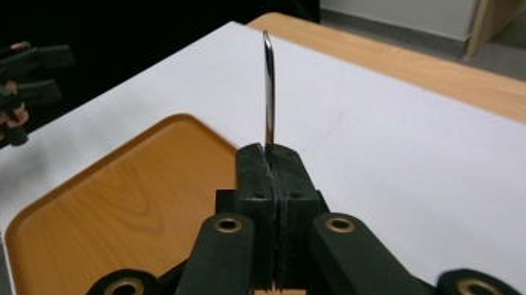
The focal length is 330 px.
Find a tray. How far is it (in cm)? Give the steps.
Location: (116, 220)
Endpoints: (15, 291), (234, 150)
Size in pixels = sqrt((234 - 15)**2 + (291 - 150)**2) = 260 px
Physical size ~ 26.6 cm
Distance = focal length * physical size / size in pixels = 330 * 26.6 / 260 = 33.8 cm
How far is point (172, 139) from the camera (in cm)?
44.1
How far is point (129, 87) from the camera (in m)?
0.573
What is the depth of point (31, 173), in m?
0.463
